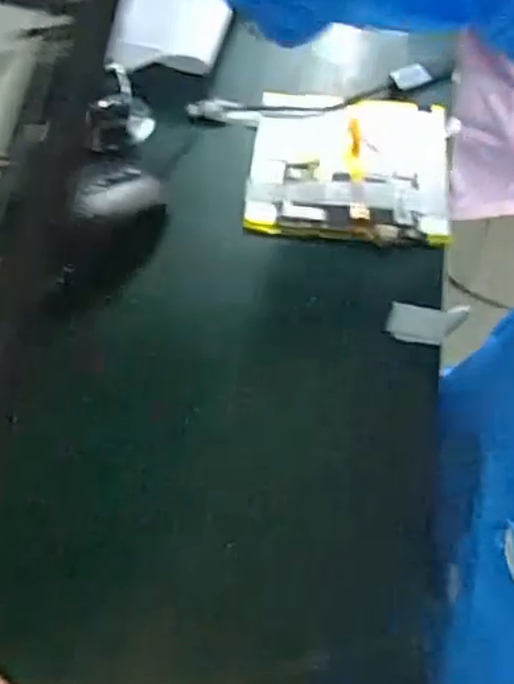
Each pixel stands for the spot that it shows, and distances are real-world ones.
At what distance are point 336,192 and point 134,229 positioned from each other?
131 mm

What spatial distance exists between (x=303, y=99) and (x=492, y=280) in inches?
30.77

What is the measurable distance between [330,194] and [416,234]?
6.2 centimetres

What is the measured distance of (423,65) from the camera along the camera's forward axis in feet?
1.785

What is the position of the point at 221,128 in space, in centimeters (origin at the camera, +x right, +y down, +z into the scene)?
(-2.5, -15.1, 51.9)

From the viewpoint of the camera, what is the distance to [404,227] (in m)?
0.468

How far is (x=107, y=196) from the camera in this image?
18.14 inches

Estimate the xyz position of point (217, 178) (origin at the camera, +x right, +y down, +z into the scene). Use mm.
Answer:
(-26, -112, 506)

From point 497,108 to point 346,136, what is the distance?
0.401m

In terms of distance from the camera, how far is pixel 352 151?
503 millimetres

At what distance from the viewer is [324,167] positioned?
19.55 inches

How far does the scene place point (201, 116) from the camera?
1.716ft

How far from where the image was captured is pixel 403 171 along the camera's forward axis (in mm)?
494

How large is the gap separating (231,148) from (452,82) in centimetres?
17.7

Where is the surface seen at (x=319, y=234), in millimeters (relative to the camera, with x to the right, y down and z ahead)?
(40, -70, 474)

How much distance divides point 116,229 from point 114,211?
0.011 meters

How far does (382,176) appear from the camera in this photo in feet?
1.616

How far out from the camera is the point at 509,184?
99.6 centimetres
